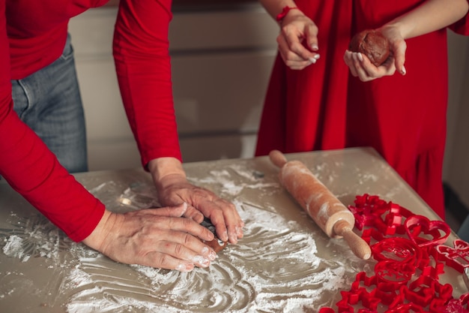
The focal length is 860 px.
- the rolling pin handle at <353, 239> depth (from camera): 1.25 m.
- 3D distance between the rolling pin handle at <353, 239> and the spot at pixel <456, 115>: 1.17 m.
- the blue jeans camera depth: 1.58 m.
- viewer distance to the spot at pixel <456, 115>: 2.31 m.
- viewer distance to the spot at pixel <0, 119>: 1.19 m.
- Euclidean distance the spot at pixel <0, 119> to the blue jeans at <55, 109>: 0.40 m.
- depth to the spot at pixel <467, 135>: 2.26 m.
